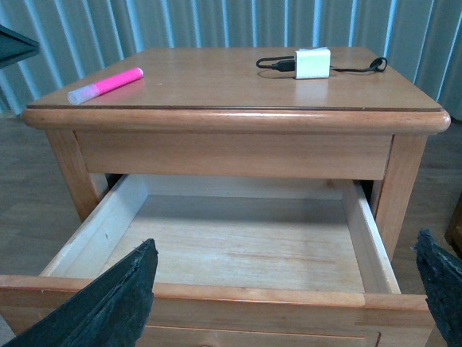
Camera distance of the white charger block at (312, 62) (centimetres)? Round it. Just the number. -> 44
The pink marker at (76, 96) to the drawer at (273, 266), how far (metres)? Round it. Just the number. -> 0.32
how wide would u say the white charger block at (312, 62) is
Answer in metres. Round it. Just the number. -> 0.05
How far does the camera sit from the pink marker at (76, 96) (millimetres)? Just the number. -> 374
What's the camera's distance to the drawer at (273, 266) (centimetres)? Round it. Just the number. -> 42
